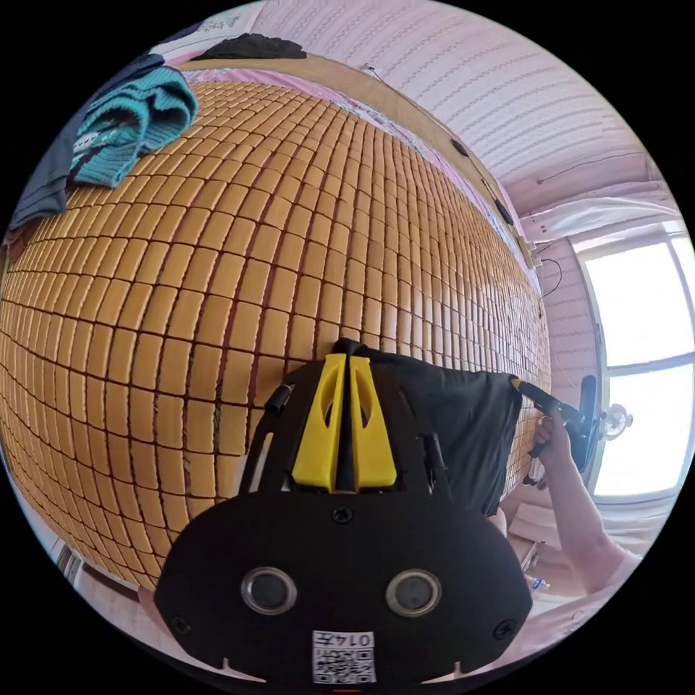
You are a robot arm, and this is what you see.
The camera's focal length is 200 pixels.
The range from the camera to point <321, 517> is 44 mm.
From the viewpoint of this photo, point <366, 529> is 42 mm away.
The z-distance from the camera to point <380, 478> is 60 mm.
From where the picture was taken, point <374, 525> is about 43 mm away.
Relative to the camera, point <359, 527> sits at a depth of 42 mm.
Point <304, 497> lies at roughly 49 mm from the camera.
